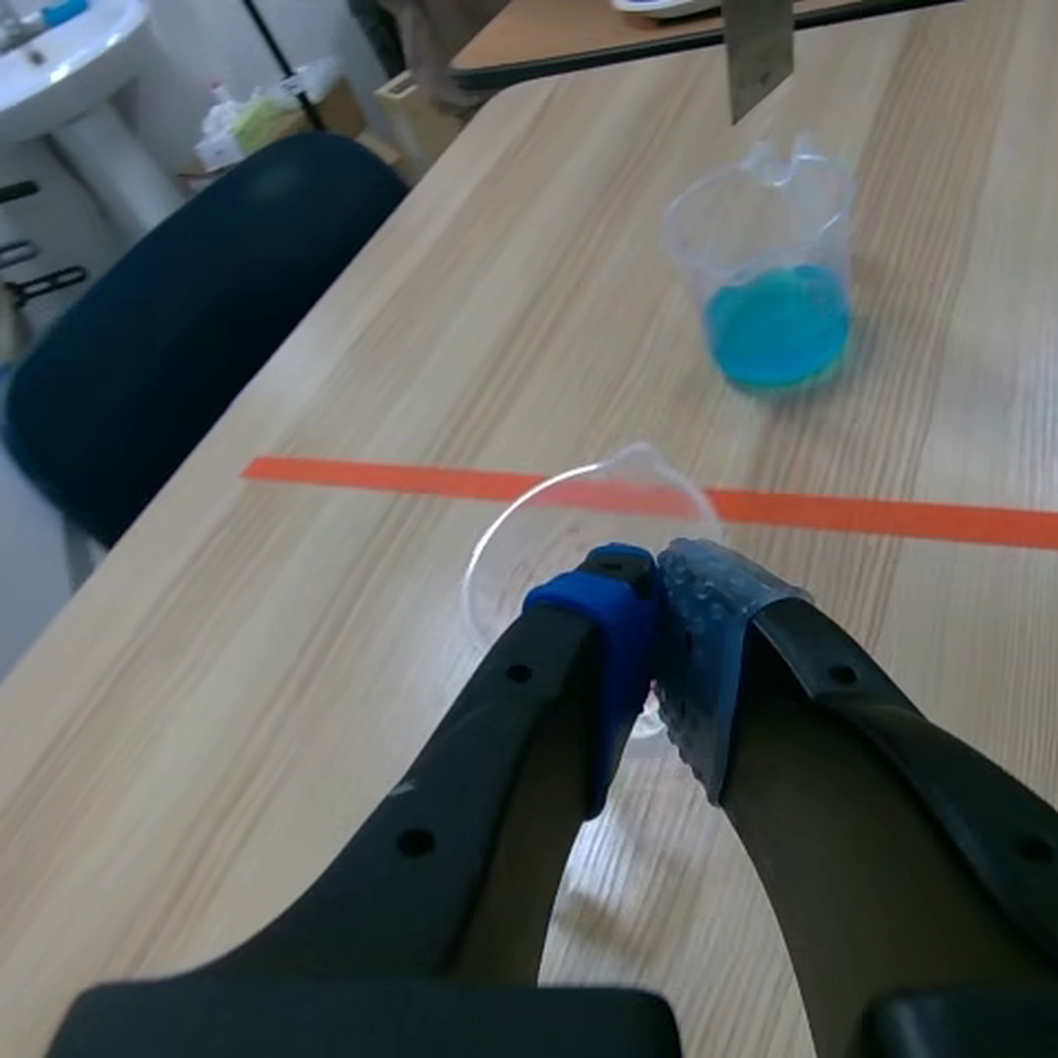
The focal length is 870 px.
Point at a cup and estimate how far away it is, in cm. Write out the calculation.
Location: (759, 232)
Edge pixels: (738, 165), (827, 373)
Span in the image = √((827 - 738)² + (373 - 165)²) = 226 px
Physical span ≈ 11.8 cm
Depth = focal length × physical span / span in the image = 870 × 11.8 / 226 = 45.4 cm
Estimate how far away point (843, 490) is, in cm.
39.4
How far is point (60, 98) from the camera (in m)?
2.043
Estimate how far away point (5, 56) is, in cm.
211.9
